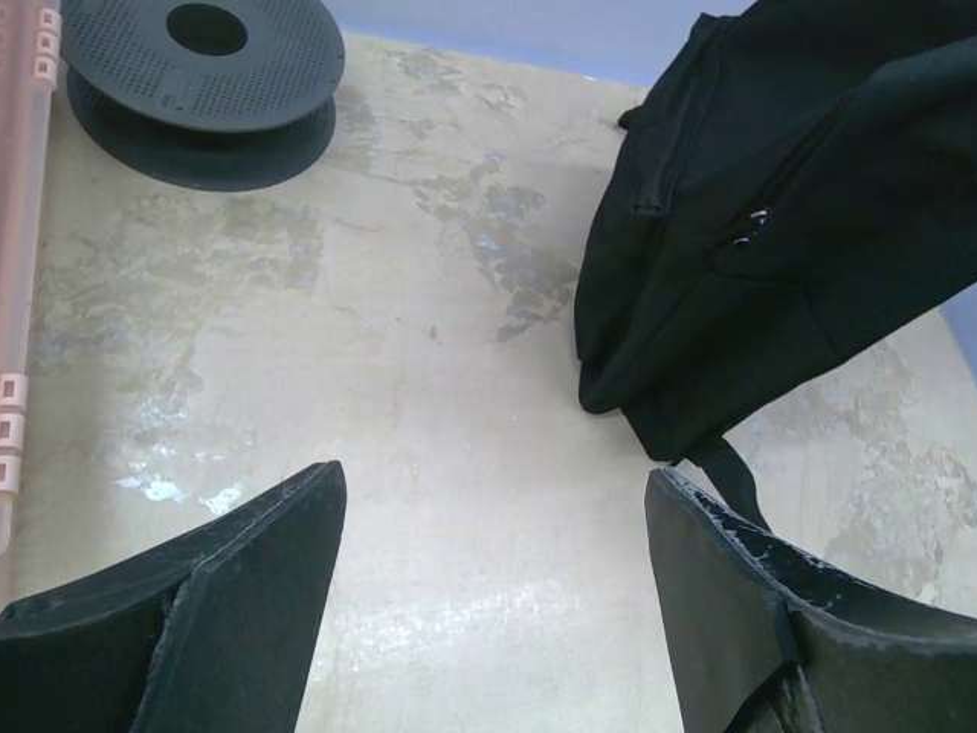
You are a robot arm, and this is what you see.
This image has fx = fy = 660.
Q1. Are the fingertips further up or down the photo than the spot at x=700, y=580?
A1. The fingertips are further up in the photo.

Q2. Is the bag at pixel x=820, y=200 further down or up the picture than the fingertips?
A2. In the picture, the bag at pixel x=820, y=200 appears further up.

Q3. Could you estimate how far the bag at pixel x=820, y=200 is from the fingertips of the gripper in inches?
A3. The fingertips are 10.2in from the bag at pixel x=820, y=200.

